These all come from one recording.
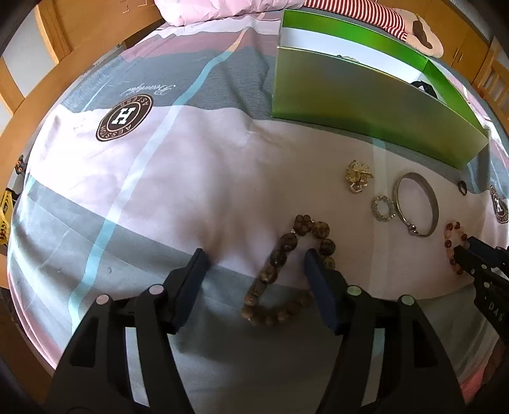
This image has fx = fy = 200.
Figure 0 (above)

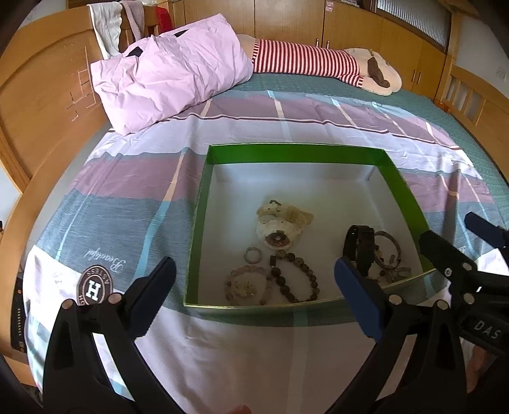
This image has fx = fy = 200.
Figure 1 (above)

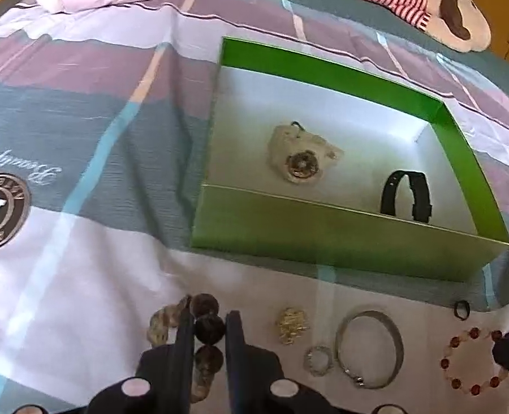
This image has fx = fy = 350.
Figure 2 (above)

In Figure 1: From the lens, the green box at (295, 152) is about 26.7 cm away.
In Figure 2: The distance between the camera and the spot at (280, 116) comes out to 37.6 cm.
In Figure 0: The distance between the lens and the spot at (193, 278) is 8.9 cm.
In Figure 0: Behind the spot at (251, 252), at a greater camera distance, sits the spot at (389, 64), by 9.6 cm.
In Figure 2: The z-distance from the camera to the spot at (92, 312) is 20.3 cm.
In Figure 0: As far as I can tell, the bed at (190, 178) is 14.1 cm from the camera.
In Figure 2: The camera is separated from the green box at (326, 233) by 23.5 cm.
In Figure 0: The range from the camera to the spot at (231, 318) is 10.2 cm.
